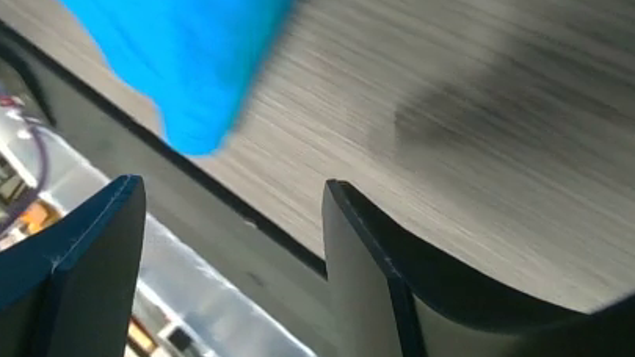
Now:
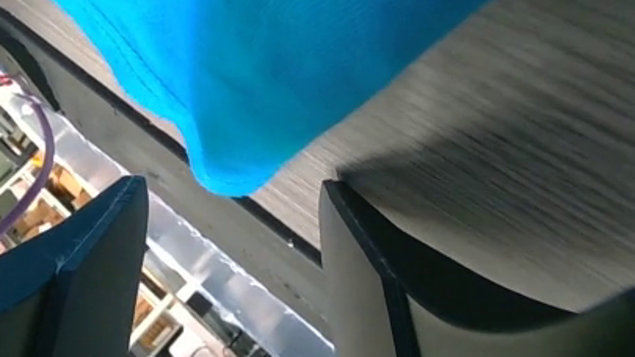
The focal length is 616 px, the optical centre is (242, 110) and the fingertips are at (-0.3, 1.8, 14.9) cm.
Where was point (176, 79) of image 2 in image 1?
[152, 50]
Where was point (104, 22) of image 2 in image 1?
[99, 12]
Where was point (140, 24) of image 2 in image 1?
[124, 6]
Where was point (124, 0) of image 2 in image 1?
out of view
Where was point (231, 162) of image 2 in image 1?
[192, 106]
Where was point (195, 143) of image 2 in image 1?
[167, 104]
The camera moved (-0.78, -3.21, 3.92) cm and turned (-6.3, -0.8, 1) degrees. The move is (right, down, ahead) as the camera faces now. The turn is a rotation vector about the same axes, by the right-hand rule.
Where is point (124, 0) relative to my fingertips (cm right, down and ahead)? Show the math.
Same point in image 1: out of view, so can't triangulate
Depth ≈ 13.5 cm
Right of the camera = (x - centre x) * depth / focal length = (124 - 242) * 13.5 / 616 = -2.6 cm
Down from the camera = (y - centre y) * depth / focal length = (0 - 110) * 13.5 / 616 = -2.4 cm
From the fingertips = (right, down, depth) - fingertips = (-2.6, -2.4, 13.5) - (-0.3, 1.8, 14.9) = (-2.3, -4.2, -1.4) cm
Would closing now pinch that exact spot? no
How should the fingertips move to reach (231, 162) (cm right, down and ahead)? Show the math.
Same point in image 1: (192, 106)
Lens distortion: small
Corrected for the turn = (192, 106) rotated by (6.3, 0.8, -1) degrees = (200, 39)
Disparity in y = 39 - 162 = -123 px
Pixels from centre = 39 - 110 = -71 px
Depth = (focal length * move down - pixels from centre * move ahead) / disparity = (616 * (-3.21) - (-71) * 3.92) / (-123) = (-1977.36 - (-278.32)) / (-123) = -1699.04 / (-123) = 13.8 cm
Right of the camera = (x - centre x) * depth / focal length = (231 - 242) * 13.8 / 616 = -0.2 cm
Down from the camera = (y - centre y) * depth / focal length = (162 - 110) * 13.8 / 616 = 1.2 cm
From the fingertips = (right, down, depth) - fingertips = (-0.2, 1.2, 13.8) - (-0.3, 1.8, 14.9) = (0.1, -0.6, -1.1) cm
Would closing now pinch that exact spot? maybe
